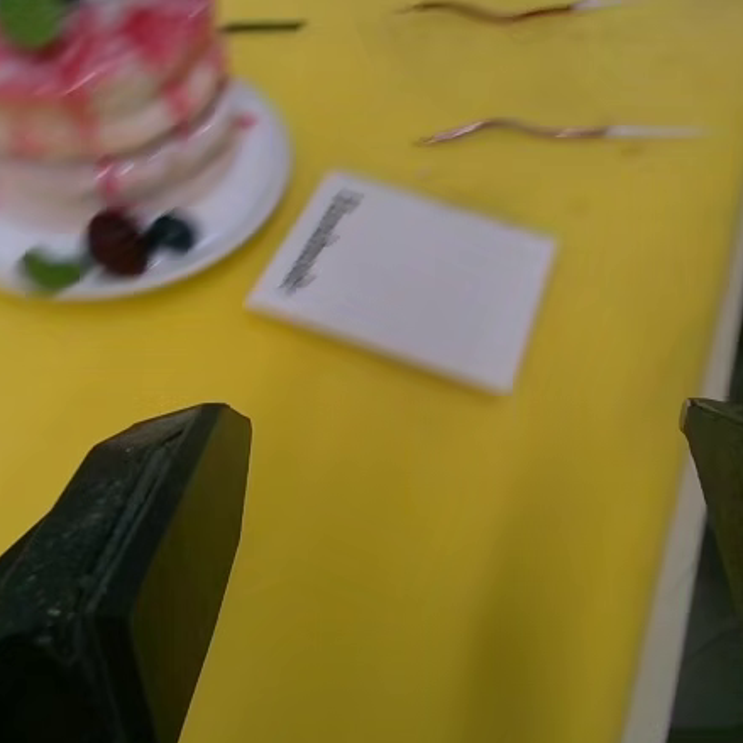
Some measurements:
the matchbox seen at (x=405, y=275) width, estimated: 0.09 meters
